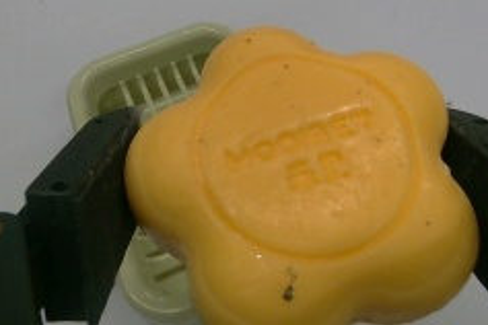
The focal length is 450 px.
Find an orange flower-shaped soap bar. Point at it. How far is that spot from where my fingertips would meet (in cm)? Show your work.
Where the fingertips would meet: pixel (275, 140), depth ~ 11.4 cm
Orange flower-shaped soap bar: pixel (295, 192), depth ~ 7.0 cm
Forward = object depth - fingertip depth = 7.0 - 11.4 = -4.4 cm
Right of the fingertips ~ 0.0 cm
Down from the fingertips ~ 0.5 cm
Total distance = sqrt(forward**2 + right**2 + down**2) = sqrt((-4.4)**2 + 0.0**2 + 0.5**2) = 4.4 cm
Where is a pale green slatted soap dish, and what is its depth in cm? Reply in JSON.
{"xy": [145, 77], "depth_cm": 21.7}
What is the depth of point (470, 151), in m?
0.081
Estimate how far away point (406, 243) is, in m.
0.067
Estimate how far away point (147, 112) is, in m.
0.211
